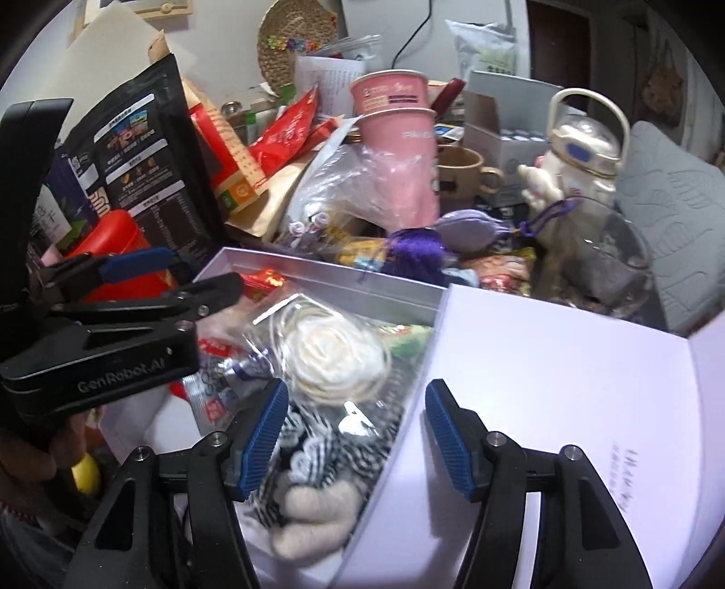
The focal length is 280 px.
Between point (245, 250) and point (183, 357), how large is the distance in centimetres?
18.3

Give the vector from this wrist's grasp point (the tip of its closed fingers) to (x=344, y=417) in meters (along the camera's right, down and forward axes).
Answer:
(-0.008, 0.023, 0.015)

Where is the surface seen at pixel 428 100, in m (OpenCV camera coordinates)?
(0.076, -0.221, 0.229)

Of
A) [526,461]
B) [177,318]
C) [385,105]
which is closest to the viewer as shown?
[526,461]

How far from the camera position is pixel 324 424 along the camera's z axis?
0.459 ft

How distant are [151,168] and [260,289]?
0.581 ft

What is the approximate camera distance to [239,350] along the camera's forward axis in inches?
7.33

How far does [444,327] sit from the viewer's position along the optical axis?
0.533 feet

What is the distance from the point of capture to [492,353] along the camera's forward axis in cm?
14.3

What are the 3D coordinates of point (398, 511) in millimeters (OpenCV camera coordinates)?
(19, 92, 102)

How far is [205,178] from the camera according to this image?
0.224m

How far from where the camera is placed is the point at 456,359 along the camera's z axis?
14.7 cm

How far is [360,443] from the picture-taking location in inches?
5.47

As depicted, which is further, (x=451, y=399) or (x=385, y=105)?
(x=385, y=105)

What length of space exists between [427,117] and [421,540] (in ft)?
1.039

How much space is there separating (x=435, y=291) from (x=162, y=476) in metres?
0.184

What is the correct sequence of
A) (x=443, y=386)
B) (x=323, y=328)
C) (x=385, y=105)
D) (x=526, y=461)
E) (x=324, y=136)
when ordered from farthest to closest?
(x=324, y=136), (x=385, y=105), (x=323, y=328), (x=443, y=386), (x=526, y=461)

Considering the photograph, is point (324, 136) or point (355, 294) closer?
point (355, 294)

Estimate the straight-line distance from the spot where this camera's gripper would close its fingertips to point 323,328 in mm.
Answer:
50

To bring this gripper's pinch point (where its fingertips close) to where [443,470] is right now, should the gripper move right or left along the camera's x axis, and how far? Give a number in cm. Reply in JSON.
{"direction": "right", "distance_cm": 3.9}

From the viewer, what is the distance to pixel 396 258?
0.196m

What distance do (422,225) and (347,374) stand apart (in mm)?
168

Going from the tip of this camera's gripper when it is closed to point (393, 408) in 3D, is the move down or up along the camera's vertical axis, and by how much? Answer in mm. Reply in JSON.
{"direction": "down", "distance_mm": 21}

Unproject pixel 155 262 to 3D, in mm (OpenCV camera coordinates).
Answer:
(-143, -33, 158)

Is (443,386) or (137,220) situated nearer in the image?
(443,386)

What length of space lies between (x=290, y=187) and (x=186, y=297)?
0.665ft

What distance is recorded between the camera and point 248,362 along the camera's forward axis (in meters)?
0.180
